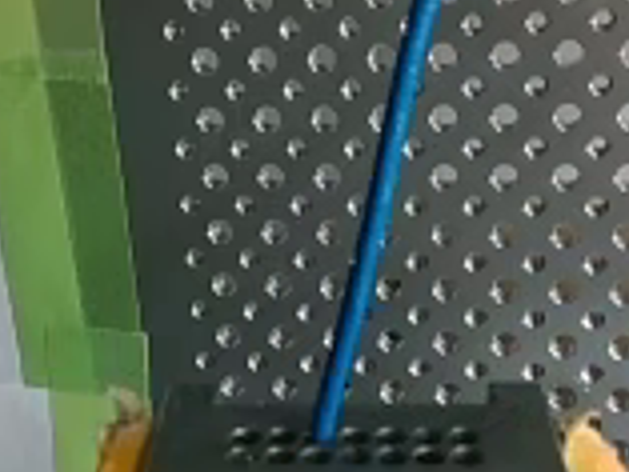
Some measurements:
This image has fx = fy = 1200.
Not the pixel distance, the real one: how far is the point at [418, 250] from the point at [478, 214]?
2.4 cm
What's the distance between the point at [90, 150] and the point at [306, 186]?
7.8 cm
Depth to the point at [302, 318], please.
43.1 cm
